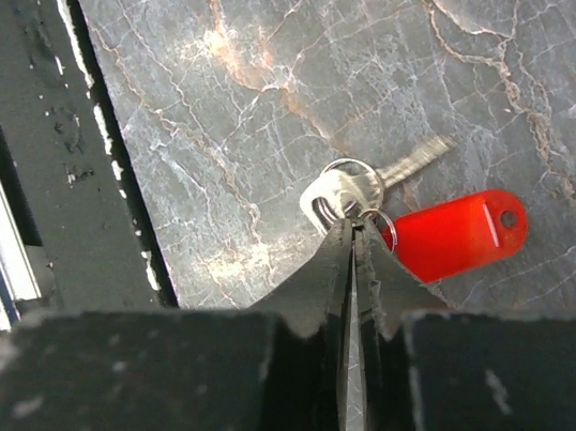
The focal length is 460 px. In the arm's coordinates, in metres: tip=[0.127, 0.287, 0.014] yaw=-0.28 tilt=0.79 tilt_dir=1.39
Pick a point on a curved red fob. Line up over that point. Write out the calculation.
Curved red fob: pixel (463, 233)
Spot straight below the gripper: (355, 222)
Offset right in the image ≈ 0.035 m
Offset up in the image ≈ 0.000 m
Image right, in the arm's axes = (cos(yaw), sin(yaw)) = (cos(-0.28), sin(-0.28)) = (0.961, -0.276)
Image up, in the arm's axes = (-sin(yaw), cos(yaw)) = (0.276, 0.961)
Move = offset right × image right + offset up × image up = 0.035 × (0.961, -0.276) + 0.000 × (0.276, 0.961) = (0.034, -0.010) m
Target = tip + move = (0.127, 0.287) + (0.034, -0.010) = (0.161, 0.277) m
Distance to move = √(0.034² + (-0.010)²) = 0.035 m
Lined up before the move (within 0.02 m)? 0.035 ≥ 0.02, so no
